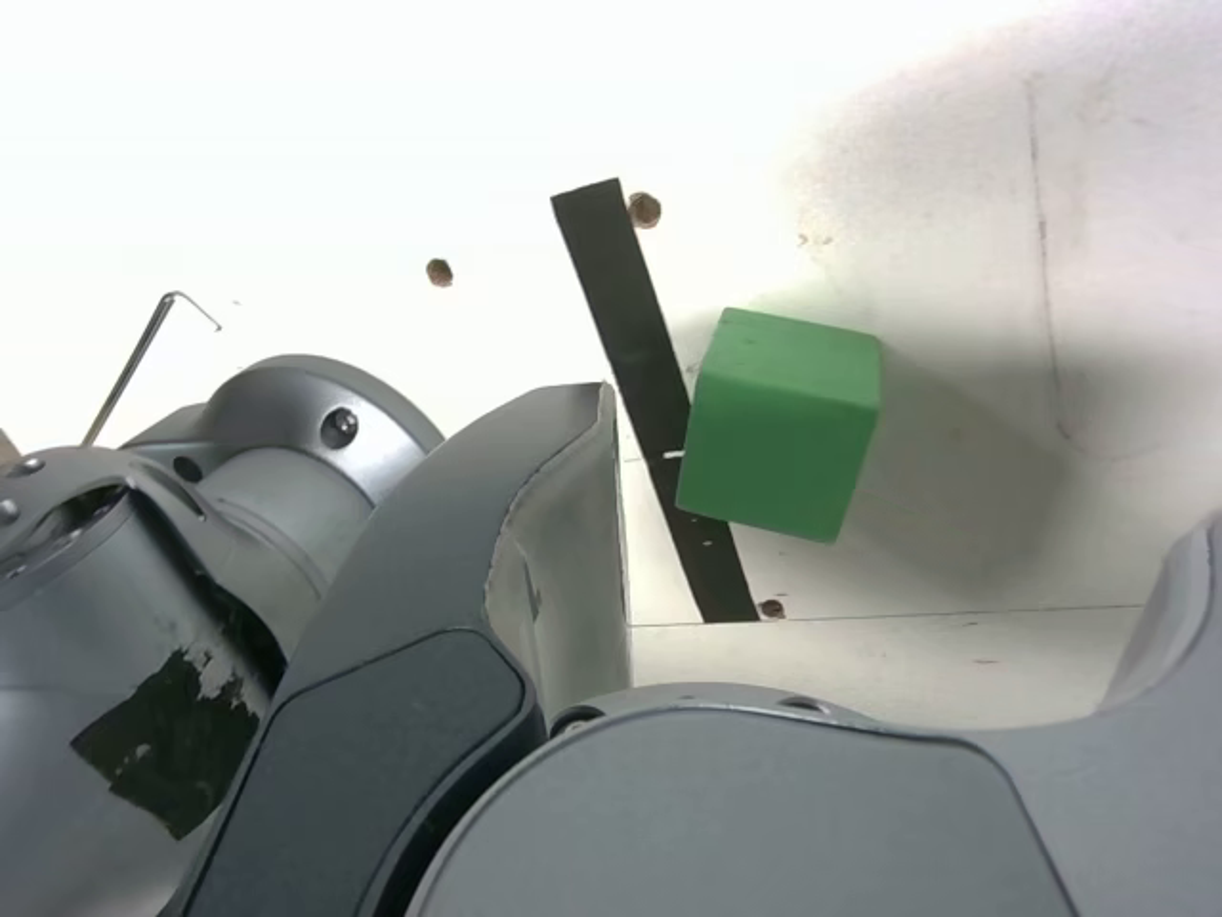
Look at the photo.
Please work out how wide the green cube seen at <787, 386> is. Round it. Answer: About 4 centimetres.
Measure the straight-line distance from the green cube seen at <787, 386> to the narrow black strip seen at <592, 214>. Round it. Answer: About 7 centimetres.
